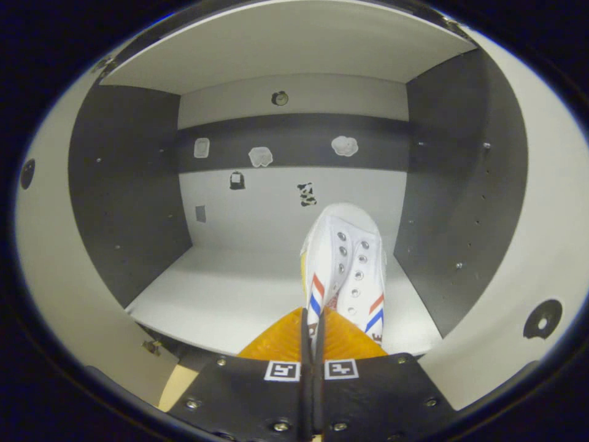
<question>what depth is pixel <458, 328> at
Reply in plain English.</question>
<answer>The photo places pixel <458, 328> at a depth of 13.6 cm.</answer>
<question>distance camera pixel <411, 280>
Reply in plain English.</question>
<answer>Pixel <411, 280> has a depth from the camera of 30.5 cm.</answer>
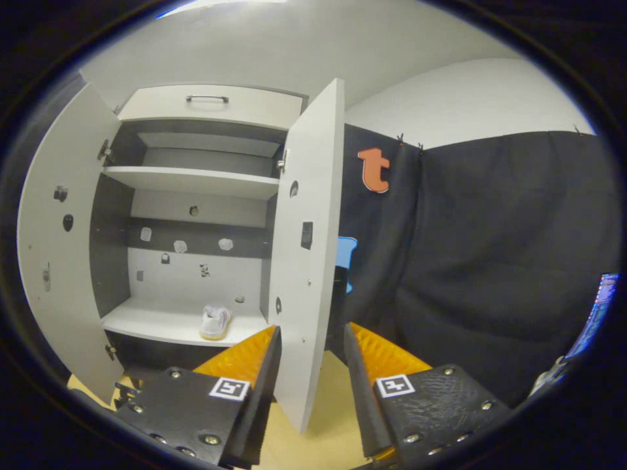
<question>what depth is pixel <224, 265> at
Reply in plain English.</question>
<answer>The photo places pixel <224, 265> at a depth of 69.8 cm.</answer>
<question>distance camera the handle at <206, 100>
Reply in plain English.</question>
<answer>The handle at <206, 100> has a depth from the camera of 39.1 cm.</answer>
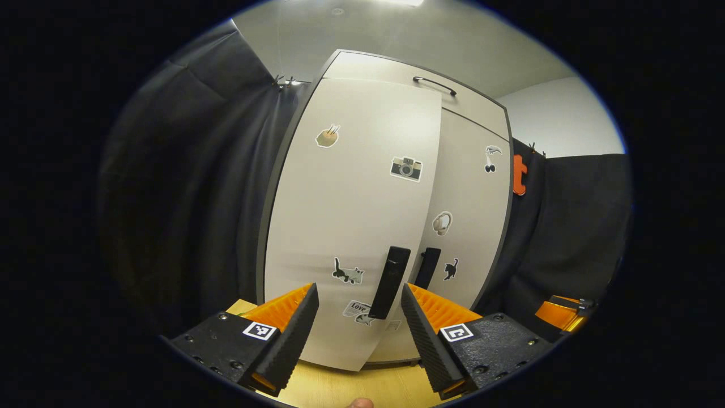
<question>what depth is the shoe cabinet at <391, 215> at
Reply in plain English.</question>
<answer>The photo places the shoe cabinet at <391, 215> at a depth of 21.1 cm.</answer>
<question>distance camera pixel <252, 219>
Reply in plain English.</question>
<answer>Pixel <252, 219> has a depth from the camera of 62.6 cm.</answer>
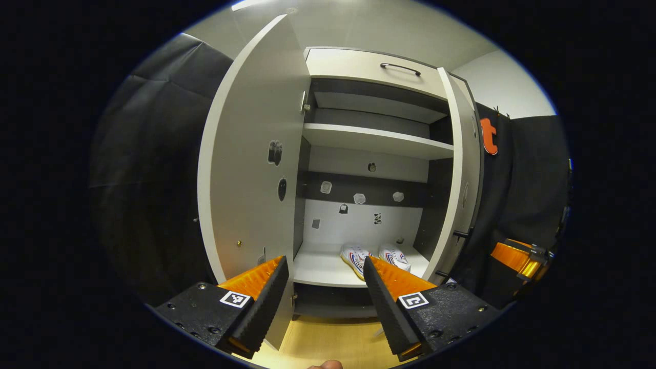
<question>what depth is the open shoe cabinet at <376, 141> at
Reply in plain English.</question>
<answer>The photo places the open shoe cabinet at <376, 141> at a depth of 39.8 cm.</answer>
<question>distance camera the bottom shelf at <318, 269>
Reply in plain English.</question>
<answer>The bottom shelf at <318, 269> has a depth from the camera of 45.0 cm.</answer>
